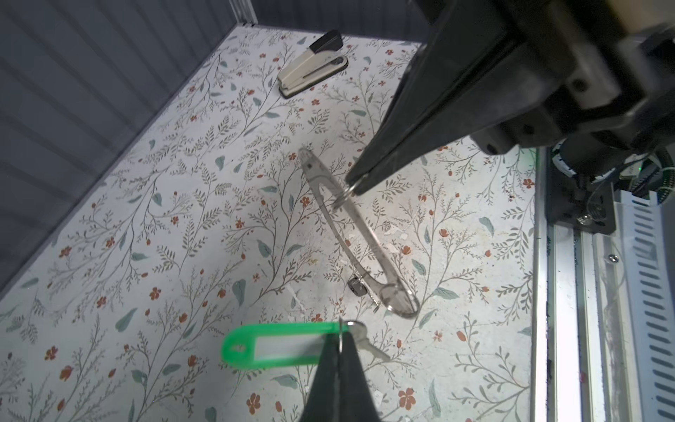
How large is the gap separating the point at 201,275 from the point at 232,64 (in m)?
0.464

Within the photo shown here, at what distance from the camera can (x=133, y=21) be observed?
458 millimetres

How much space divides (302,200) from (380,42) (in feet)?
1.304

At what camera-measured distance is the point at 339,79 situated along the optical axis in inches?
19.19

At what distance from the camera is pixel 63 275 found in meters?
0.365

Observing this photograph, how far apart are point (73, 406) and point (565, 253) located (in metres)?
0.628

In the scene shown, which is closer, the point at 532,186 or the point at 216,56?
the point at 532,186

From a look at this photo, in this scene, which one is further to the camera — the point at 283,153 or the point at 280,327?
the point at 283,153

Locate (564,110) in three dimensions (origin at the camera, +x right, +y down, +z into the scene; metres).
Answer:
(0.097, -0.041, 0.101)

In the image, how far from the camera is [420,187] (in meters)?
0.359

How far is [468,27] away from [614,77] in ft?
0.182

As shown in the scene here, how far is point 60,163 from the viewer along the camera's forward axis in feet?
1.363

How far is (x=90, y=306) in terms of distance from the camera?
0.338 metres

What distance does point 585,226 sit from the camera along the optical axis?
0.298m

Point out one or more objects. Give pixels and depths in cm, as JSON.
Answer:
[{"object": "green tag", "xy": [270, 345], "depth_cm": 8.8}, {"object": "short silver key", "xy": [368, 346], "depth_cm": 27.0}]

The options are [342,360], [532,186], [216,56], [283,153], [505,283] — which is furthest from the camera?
[216,56]

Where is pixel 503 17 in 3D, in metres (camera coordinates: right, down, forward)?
(0.054, -0.059, 0.077)

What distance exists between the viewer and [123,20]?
44.4 centimetres
